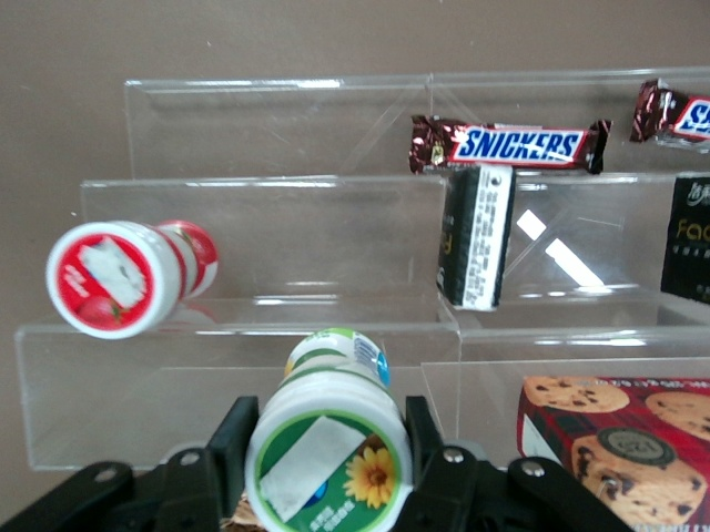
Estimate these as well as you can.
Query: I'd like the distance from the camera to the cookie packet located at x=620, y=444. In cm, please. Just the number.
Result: 15.7
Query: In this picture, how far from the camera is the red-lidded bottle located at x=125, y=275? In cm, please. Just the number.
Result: 19.3
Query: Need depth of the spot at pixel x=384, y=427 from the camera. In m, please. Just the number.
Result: 0.132
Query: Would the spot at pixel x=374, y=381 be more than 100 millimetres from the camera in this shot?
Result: yep
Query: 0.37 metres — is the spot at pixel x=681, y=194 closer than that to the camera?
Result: yep
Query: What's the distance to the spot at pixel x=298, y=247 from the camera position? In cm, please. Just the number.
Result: 36.0
